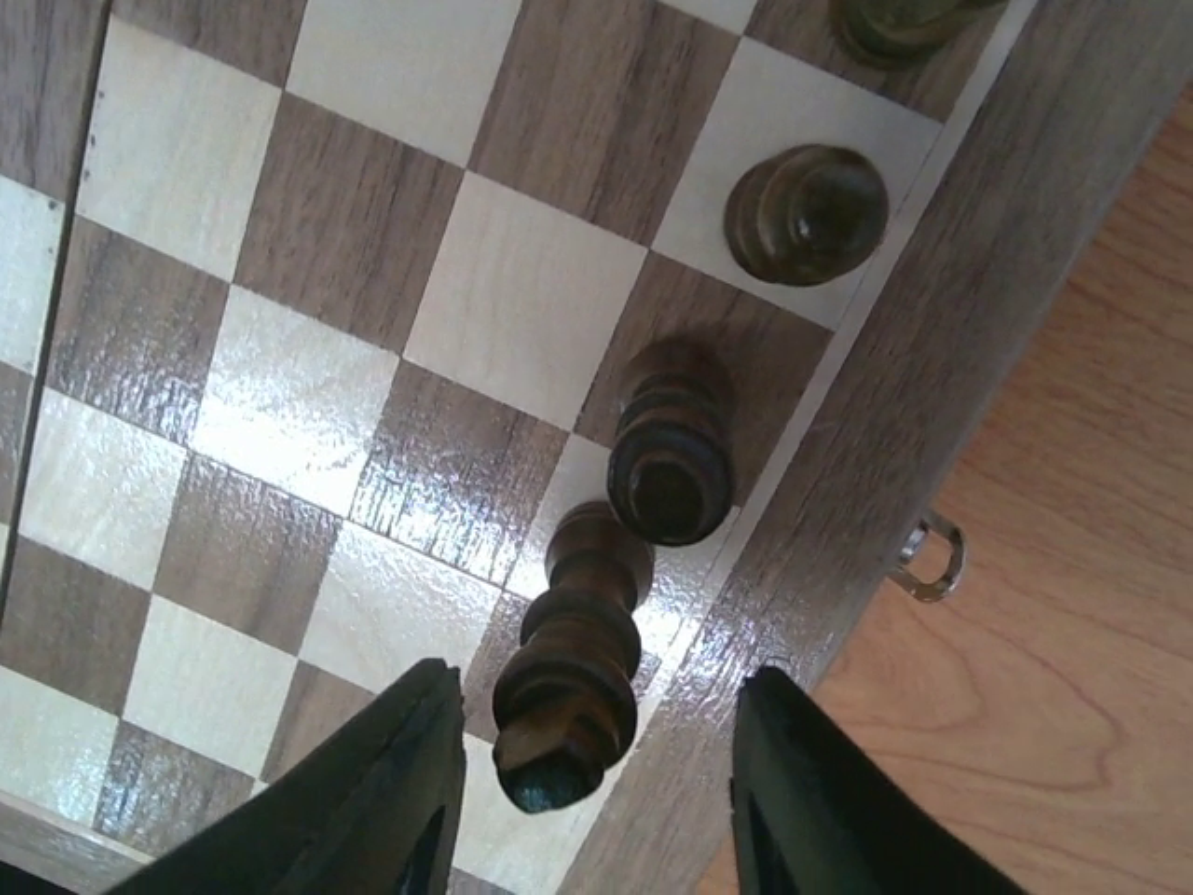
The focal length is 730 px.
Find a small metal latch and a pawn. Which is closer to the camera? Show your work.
Small metal latch: pixel (929, 592), depth ≈ 12.1 cm
Pawn: pixel (806, 213), depth ≈ 6.5 cm
Depths: 6.5 < 12.1
Closer to the camera: pawn
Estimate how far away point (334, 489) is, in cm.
12.4
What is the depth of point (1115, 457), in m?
0.130
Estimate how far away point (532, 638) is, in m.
0.083
